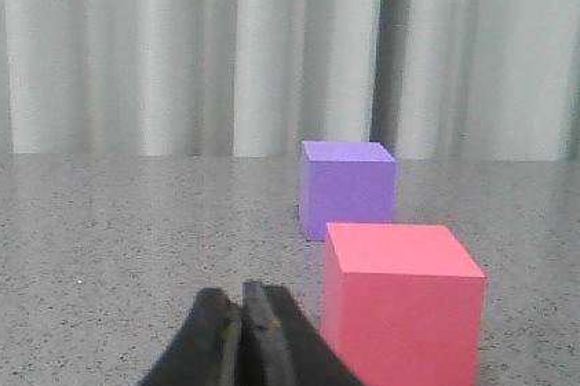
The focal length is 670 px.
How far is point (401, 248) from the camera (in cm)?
30.5
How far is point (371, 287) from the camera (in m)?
0.282
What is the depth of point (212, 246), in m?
0.468
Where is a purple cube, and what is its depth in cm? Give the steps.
Position in the image: (346, 177)
Edges: (301, 190), (394, 192)
Apparent size = √((394 − 301)² + (192 − 190)²) = 93 px
Actual size ≈ 6.5 cm
Depth = focal length × actual size / apparent size = 670 × 6.5 / 93 = 46.8 cm
